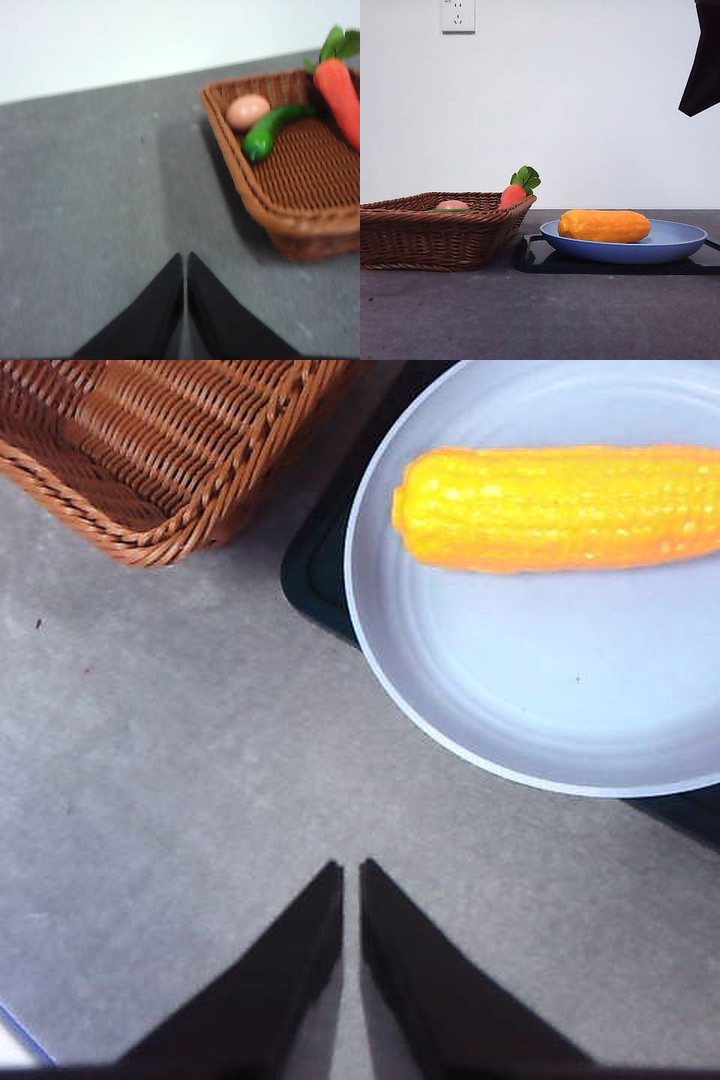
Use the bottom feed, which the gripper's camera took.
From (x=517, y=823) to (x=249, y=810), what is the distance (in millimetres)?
115

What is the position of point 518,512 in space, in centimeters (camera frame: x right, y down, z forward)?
(5.9, -7.8, 25.6)

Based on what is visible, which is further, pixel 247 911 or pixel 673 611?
pixel 247 911

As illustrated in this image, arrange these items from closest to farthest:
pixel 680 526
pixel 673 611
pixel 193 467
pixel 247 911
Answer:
pixel 680 526
pixel 673 611
pixel 247 911
pixel 193 467

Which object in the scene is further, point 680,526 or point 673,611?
point 673,611

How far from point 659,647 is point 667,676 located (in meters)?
0.01

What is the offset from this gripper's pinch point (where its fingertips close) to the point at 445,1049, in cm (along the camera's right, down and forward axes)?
(1.0, 0.3, -5.6)

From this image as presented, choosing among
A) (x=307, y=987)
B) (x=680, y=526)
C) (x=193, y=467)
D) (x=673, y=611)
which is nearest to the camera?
(x=307, y=987)

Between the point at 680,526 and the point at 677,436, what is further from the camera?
the point at 677,436

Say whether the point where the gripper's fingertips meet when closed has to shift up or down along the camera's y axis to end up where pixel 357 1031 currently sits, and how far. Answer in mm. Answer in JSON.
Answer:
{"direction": "down", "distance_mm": 93}

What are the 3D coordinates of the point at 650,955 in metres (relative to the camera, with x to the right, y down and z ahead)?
(0.104, 0.084, 0.246)

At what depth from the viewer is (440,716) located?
266mm

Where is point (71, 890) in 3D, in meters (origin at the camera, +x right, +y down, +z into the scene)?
(-0.134, 0.079, 0.314)

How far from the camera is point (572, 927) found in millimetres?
255

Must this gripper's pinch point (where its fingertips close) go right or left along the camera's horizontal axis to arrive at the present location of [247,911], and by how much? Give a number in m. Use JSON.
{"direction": "left", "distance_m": 0.047}

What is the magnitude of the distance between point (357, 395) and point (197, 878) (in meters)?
0.24

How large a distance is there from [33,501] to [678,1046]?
40.3cm

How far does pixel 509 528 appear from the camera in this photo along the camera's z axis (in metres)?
0.26

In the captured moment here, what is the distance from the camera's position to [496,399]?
301 mm

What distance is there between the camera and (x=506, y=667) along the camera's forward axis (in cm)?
28.1

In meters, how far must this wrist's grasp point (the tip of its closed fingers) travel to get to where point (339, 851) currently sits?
0.16

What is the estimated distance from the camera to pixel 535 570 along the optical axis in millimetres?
278

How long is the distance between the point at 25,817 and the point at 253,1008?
30.0cm

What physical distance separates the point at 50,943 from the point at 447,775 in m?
0.20

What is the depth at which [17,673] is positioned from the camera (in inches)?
13.94

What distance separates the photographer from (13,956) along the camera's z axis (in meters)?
0.31

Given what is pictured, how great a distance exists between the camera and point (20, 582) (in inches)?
14.51
